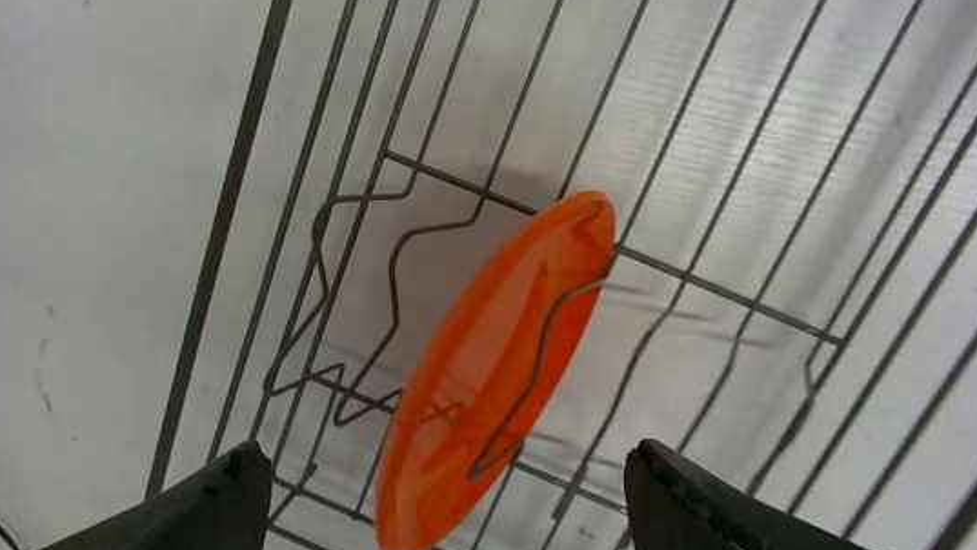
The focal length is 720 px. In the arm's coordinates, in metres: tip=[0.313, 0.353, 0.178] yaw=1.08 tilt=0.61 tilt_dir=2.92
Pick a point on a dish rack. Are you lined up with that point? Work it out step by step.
Dish rack: pixel (783, 82)
Spot straight below the gripper: (492, 357)
Offset right in the image ≈ 0.102 m
Offset up in the image ≈ 0.089 m
Image right, in the arm's axes = (cos(yaw), sin(yaw)) = (cos(1.08), sin(1.08)) = (0.471, 0.882)
Image up, in the arm's axes = (-sin(yaw), cos(yaw)) = (-0.882, 0.471)
Move = offset right · image right + offset up · image up = 0.102 · (0.471, 0.882) + 0.089 · (-0.882, 0.471) = (-0.030, 0.132) m
New position = tip + move = (0.313, 0.353) + (-0.030, 0.132) = (0.283, 0.485) m
Length of the move = √((-0.030)² + 0.132²) = 0.135 m
Lined up (within 0.02 m)? 0.135 ≥ 0.02, so no
